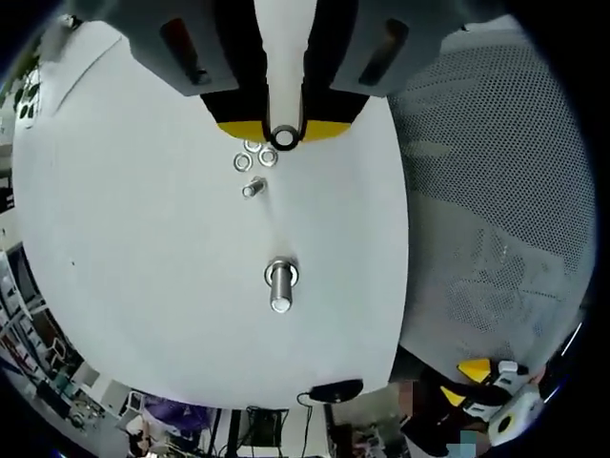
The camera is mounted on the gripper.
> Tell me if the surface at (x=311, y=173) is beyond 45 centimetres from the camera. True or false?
false
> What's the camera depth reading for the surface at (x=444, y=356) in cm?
20.7
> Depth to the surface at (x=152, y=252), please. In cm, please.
21.8
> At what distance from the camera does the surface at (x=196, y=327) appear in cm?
25.8
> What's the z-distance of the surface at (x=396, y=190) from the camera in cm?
20.9
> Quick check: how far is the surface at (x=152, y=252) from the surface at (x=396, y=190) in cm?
31.5
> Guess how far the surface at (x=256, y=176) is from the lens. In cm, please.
19.9
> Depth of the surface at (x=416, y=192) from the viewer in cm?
22.0
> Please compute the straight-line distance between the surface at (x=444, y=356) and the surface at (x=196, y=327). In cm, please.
40.1
